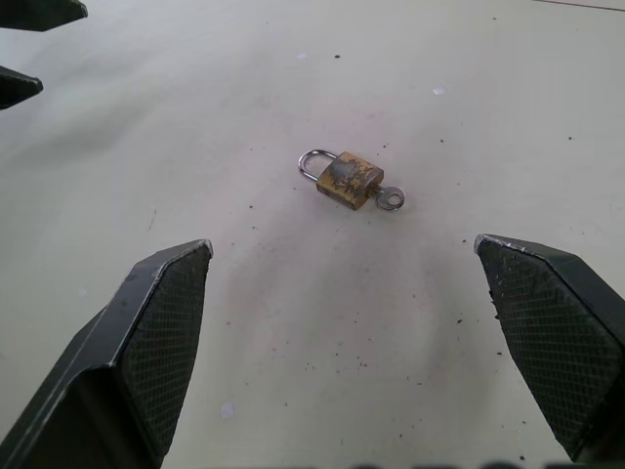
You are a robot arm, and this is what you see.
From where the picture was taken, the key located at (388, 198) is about 16.5 cm away.
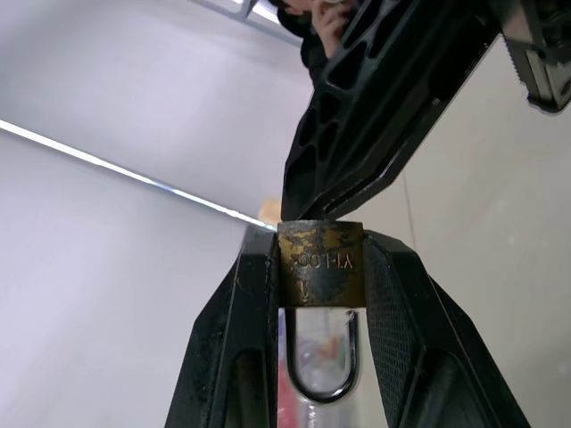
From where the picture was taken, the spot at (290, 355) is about 10.7 cm away.
